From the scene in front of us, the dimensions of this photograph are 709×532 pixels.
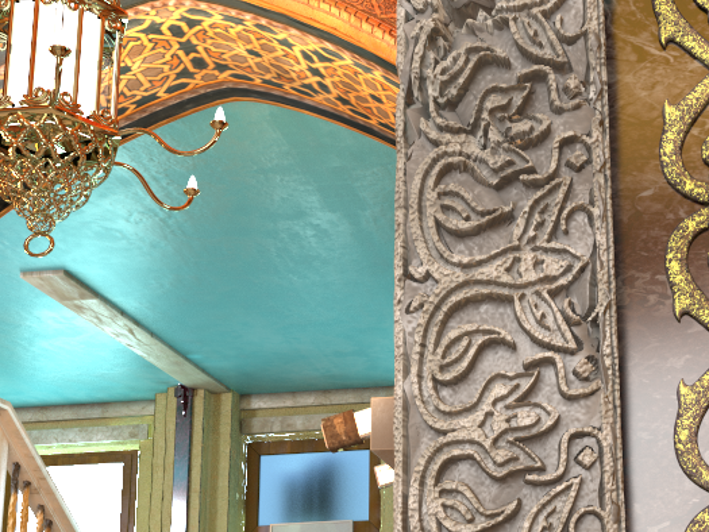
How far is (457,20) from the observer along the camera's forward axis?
4.65ft

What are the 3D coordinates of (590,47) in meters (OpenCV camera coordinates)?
(0.26, -0.25, 1.31)

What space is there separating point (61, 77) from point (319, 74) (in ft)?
7.47

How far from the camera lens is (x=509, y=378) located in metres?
1.20

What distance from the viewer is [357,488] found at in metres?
12.7

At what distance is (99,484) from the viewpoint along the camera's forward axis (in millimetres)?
13323

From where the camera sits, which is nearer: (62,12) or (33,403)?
(62,12)

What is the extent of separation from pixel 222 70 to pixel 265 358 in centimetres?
571

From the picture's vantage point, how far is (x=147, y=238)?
8.73 metres

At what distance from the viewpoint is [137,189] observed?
26.0 feet

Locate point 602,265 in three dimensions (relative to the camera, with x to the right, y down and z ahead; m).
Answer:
(0.26, 0.00, 1.22)

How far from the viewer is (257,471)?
510 inches

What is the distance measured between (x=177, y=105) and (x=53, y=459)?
8.00 metres

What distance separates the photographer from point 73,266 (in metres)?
9.30

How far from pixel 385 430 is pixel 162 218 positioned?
340 centimetres

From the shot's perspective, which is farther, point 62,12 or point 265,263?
point 265,263

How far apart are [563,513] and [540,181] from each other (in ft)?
1.21

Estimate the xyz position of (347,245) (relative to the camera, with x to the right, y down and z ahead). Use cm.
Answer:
(-5, -15, 878)

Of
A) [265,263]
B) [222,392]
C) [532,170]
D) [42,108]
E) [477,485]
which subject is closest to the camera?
[477,485]

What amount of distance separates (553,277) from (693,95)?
31 cm

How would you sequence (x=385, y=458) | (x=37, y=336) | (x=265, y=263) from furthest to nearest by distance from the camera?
1. (x=37, y=336)
2. (x=265, y=263)
3. (x=385, y=458)

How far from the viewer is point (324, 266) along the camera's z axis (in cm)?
922

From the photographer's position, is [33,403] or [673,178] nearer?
[673,178]
